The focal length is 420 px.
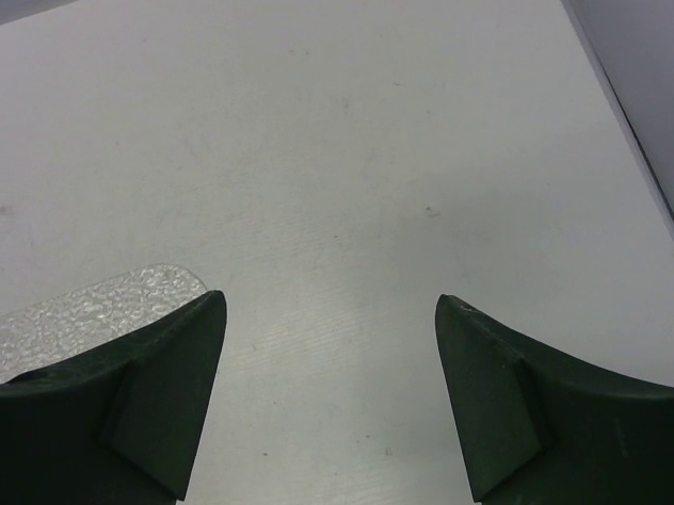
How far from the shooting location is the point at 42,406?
56 millimetres

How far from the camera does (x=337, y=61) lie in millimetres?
431

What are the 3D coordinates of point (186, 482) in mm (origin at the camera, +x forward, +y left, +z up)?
(111, 40, -61)

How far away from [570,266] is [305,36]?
347 millimetres

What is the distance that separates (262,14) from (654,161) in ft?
1.37

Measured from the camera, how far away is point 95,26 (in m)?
0.49

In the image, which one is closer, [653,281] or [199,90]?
[653,281]

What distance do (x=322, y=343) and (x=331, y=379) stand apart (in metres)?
0.03

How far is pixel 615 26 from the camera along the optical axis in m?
0.39

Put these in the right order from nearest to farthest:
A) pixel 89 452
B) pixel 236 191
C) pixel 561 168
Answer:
pixel 89 452
pixel 561 168
pixel 236 191

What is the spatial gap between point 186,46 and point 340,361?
38.3 cm

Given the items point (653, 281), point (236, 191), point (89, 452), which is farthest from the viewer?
point (236, 191)

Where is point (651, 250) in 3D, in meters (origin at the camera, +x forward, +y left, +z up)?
(0.339, -0.256, 0.001)

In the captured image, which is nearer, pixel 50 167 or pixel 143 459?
pixel 143 459

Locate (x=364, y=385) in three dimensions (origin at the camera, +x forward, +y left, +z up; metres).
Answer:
(0.348, -0.023, -0.110)

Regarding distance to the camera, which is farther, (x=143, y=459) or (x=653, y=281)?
(x=653, y=281)

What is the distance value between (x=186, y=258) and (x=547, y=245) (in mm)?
326

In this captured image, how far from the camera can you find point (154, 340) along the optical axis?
96mm

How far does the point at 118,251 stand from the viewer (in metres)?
0.41

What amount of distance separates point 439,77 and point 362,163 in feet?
0.38

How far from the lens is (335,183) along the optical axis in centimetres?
39.7

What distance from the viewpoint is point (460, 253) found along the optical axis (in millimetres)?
363

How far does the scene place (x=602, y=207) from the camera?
353 millimetres
